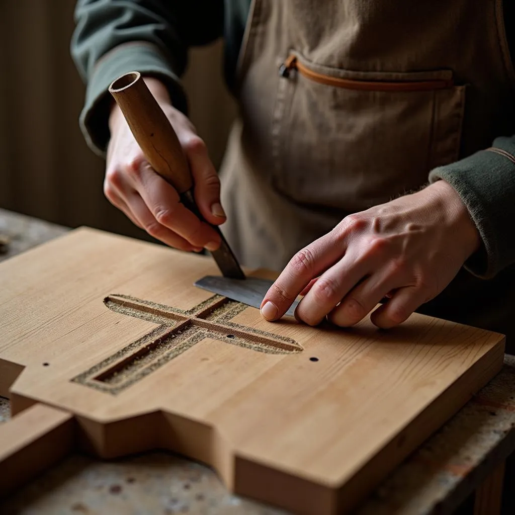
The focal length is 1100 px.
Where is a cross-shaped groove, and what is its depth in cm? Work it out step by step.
Pixel: (174, 338)
Edges: (73, 379), (294, 340)
Span in the image = √((294 - 73)² + (379 - 340)²) = 224 px
Physical span ≈ 15.9 cm
Distance = focal length · physical span / span in the image = 1100 · 15.9 / 224 = 78.1 cm
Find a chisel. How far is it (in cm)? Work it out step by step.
Pixel: (165, 152)
Edges: (121, 76), (237, 278)
Span in the image = √((237 - 121)² + (278 - 76)²) = 233 px
Physical span ≈ 17.5 cm
Distance = focal length · physical span / span in the image = 1100 · 17.5 / 233 = 82.6 cm
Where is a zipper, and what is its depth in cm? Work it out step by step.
Pixel: (361, 84)
Edges: (279, 70), (450, 87)
Span in the image = √((450 - 279)² + (87 - 70)²) = 172 px
Physical span ≈ 13.9 cm
Distance = focal length · physical span / span in the image = 1100 · 13.9 / 172 = 88.9 cm
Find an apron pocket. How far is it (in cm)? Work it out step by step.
Pixel: (360, 133)
Edges: (272, 145), (462, 119)
Span in the image = √((462 - 272)² + (145 - 119)²) = 192 px
Physical span ≈ 15.8 cm
Distance = focal length · physical span / span in the image = 1100 · 15.8 / 192 = 90.5 cm
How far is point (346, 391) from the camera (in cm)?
70.8
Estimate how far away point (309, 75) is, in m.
0.915
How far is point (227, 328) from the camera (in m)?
0.788
